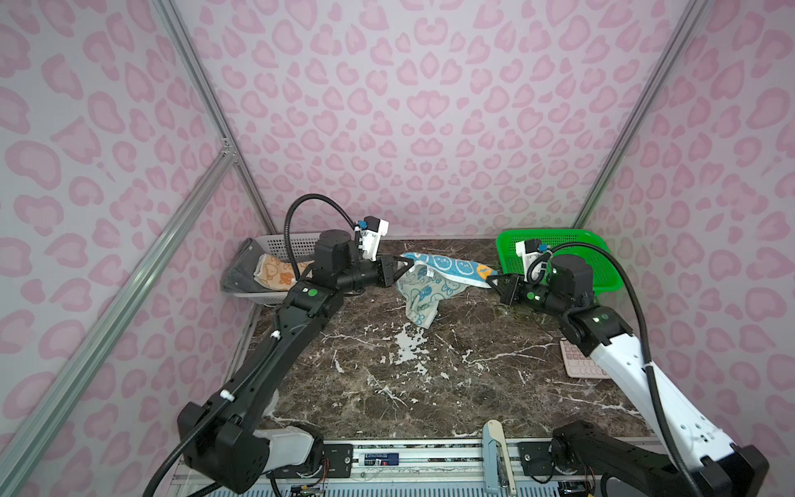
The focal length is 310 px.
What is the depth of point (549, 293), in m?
0.607
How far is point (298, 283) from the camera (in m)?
0.547
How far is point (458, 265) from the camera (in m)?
0.729
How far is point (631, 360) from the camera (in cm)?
47.0
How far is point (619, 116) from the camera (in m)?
0.910
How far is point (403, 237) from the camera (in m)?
1.254
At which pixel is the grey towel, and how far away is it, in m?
(239, 276), 0.948 m
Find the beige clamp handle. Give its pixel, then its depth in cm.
(495, 430), 76.4 cm
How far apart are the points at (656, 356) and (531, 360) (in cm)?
33.9
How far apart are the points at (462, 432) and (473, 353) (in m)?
0.216
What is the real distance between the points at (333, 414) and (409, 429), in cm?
20.4
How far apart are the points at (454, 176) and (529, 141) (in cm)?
25.4
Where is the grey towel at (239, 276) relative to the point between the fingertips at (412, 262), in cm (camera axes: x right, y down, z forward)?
-52.6, 4.0, 24.5
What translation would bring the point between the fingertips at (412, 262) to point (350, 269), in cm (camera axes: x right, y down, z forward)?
-12.1, 1.4, -9.6
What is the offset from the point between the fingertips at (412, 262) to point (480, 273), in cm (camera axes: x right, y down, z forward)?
16.5, 2.7, 4.6
